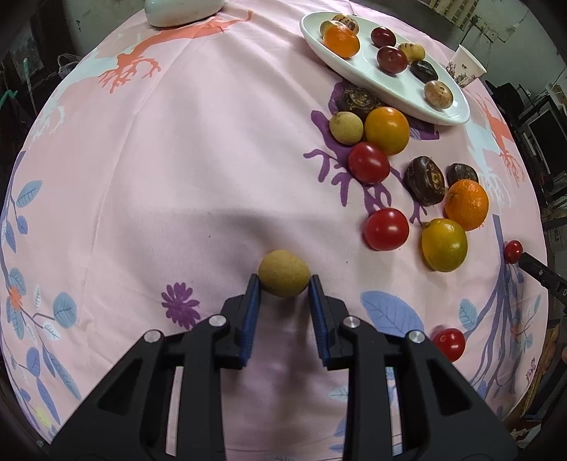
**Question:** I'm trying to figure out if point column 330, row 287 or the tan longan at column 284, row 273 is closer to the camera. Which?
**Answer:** tan longan at column 284, row 273

